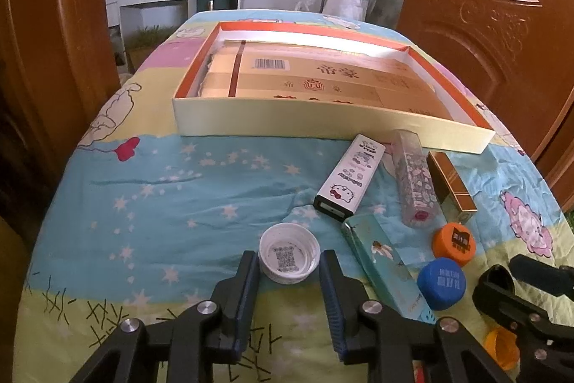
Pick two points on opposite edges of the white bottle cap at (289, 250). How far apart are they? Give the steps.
Real size ~ 3.0 cm
Edge pixels: (289, 222), (289, 283)
Size in pixels = 283 - 222 = 61 px
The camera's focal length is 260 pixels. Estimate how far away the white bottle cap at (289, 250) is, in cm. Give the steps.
Depth = focal length * real size / size in pixels = 260 * 3.0 / 61 = 12.8 cm
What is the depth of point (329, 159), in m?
0.184
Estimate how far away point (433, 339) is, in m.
0.064
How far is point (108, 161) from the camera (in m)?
0.156
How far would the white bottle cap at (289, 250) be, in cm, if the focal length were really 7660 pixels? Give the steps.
Depth = focal length * real size / size in pixels = 7660 * 3.0 / 61 = 376.7 cm
